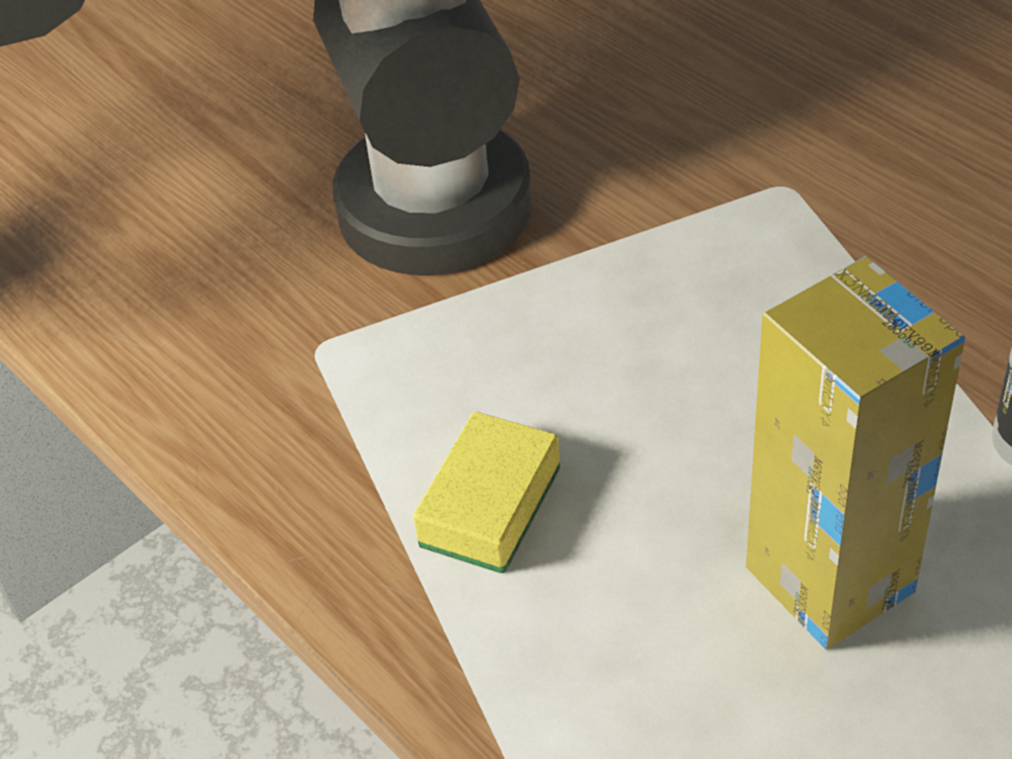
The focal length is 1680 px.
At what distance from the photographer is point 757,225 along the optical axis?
3.806ft

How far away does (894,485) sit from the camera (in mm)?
849

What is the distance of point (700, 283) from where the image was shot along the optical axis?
112.6 centimetres

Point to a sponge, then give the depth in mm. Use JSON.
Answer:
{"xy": [487, 492], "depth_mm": 978}

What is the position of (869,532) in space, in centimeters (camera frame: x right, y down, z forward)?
(18.7, 7.9, 86.5)

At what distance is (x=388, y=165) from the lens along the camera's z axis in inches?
44.04

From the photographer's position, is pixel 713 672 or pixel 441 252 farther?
pixel 441 252

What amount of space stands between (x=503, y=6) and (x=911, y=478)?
643 mm

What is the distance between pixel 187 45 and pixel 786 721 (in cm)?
75.2

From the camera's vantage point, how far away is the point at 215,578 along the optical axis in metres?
1.80

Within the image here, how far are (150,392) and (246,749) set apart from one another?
0.67 meters

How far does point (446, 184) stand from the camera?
1125mm

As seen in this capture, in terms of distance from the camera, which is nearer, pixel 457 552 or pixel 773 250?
pixel 457 552

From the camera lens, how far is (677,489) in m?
1.01

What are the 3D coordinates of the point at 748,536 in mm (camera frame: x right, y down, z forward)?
(137, 88, 945)

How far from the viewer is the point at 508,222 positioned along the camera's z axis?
3.747 ft

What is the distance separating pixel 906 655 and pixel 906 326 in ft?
0.71

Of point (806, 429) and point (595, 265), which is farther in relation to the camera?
point (595, 265)
